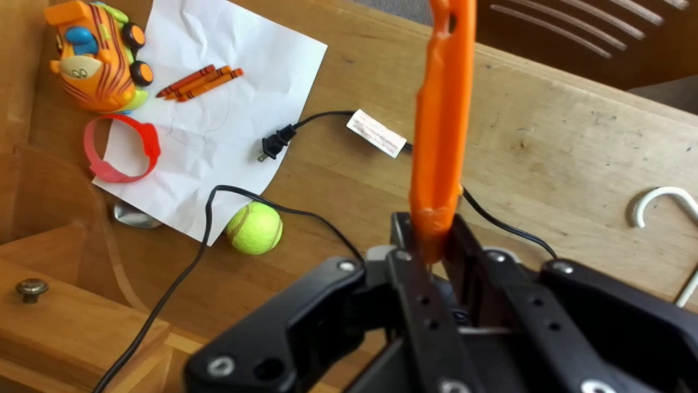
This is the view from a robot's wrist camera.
Turning the camera which way, right or left, would fail to move the toy car toward the centre of the frame?
right
Which side edge of the frame is the toy car farthest from: right or left?
right
